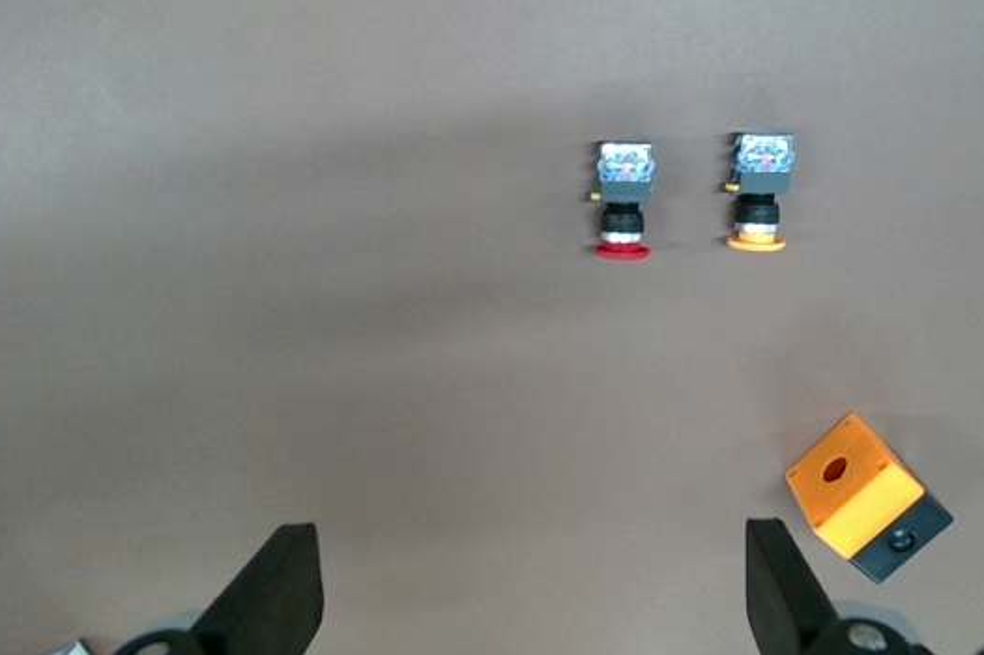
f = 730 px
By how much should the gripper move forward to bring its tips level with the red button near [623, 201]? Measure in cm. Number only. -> 31.8
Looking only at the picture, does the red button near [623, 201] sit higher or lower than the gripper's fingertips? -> higher
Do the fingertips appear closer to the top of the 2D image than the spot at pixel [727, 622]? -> yes
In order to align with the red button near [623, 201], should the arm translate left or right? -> right
